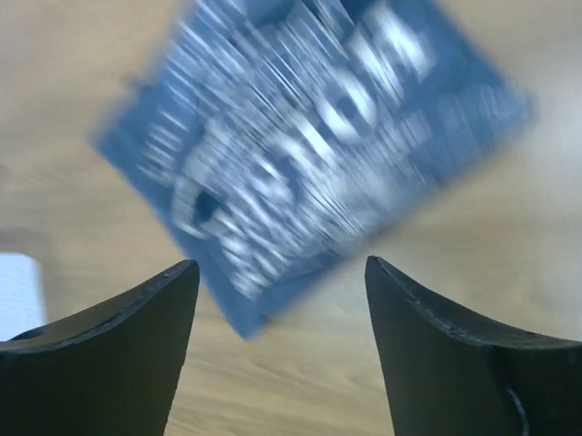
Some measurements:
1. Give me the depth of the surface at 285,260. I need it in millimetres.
approx. 264 millimetres
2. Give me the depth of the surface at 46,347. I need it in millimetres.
approx. 62 millimetres
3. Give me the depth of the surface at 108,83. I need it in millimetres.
approx. 363 millimetres
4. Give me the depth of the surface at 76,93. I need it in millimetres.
approx. 389 millimetres
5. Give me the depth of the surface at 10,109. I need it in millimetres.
approx. 461 millimetres
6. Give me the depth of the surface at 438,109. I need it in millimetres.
approx. 201 millimetres
